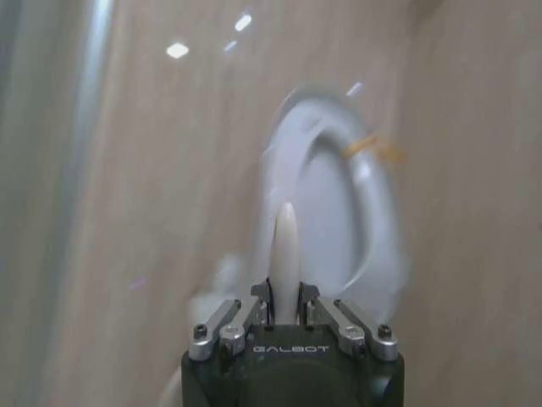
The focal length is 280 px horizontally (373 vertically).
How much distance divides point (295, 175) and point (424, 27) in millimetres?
882

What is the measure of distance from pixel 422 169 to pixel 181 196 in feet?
2.837

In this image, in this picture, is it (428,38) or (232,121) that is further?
(428,38)

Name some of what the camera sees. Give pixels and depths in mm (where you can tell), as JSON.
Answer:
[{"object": "handle", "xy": [289, 250]}, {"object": "lid", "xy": [339, 212], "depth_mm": 732}]

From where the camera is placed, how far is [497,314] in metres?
0.744

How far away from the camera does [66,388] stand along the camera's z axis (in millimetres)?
684

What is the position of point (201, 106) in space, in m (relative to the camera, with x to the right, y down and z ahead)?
(-0.222, -0.237, 0.849)

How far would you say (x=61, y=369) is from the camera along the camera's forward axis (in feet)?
2.250

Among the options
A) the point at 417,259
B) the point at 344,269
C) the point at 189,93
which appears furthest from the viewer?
the point at 417,259

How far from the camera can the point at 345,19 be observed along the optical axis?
1074 millimetres

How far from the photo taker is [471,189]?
0.854m

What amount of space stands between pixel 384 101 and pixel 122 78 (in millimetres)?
987

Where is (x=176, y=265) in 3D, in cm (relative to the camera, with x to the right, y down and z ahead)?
(-28.1, 12.4, 80.2)

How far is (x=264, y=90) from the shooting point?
936mm

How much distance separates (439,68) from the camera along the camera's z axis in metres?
1.029

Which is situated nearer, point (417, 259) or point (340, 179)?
point (340, 179)

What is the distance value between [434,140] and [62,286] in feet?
3.988

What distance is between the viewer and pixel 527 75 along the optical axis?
759mm
